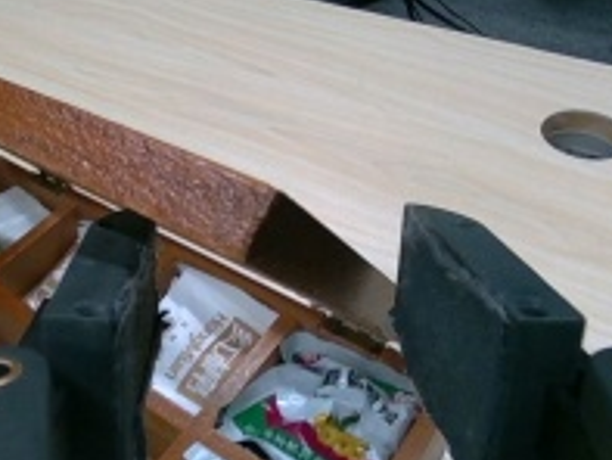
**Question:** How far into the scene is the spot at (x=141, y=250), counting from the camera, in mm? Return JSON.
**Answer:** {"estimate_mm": 84}

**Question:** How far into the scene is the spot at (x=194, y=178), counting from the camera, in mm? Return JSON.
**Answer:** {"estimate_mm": 81}

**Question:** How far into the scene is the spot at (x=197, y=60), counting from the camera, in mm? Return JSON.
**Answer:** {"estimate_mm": 505}

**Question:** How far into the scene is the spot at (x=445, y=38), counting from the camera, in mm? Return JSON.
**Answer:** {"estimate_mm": 515}

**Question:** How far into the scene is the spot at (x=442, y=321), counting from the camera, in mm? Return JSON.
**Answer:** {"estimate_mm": 87}

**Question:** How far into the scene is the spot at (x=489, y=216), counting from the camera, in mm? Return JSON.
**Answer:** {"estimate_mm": 381}

